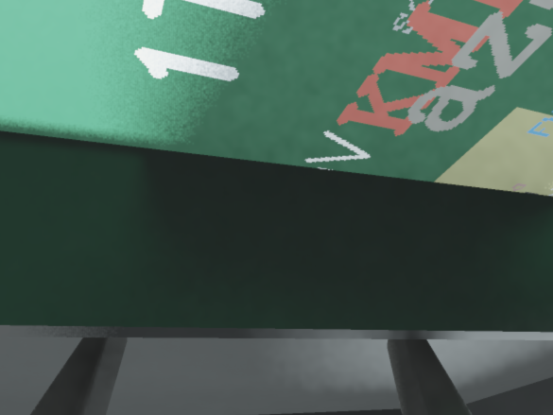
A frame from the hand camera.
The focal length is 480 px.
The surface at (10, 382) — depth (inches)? Approx. 6.3 in.
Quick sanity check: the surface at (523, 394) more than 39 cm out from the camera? No.
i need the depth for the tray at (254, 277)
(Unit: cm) Approx. 6.4 cm.
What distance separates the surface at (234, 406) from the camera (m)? Approx. 0.239 m.
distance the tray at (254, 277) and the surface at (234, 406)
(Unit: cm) Approx. 19.7 cm.
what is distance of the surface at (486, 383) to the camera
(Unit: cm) Approx. 24.4 cm.
